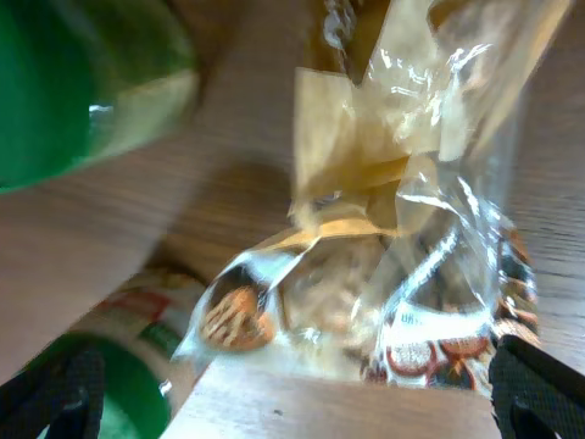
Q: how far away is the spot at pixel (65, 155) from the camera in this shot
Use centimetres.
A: 12.5
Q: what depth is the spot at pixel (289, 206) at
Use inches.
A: 7.5
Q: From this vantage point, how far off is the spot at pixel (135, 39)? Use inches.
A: 5.7
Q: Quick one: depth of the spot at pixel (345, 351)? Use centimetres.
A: 14.5
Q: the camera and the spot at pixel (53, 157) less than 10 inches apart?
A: yes
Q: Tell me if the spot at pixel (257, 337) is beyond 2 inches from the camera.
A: yes
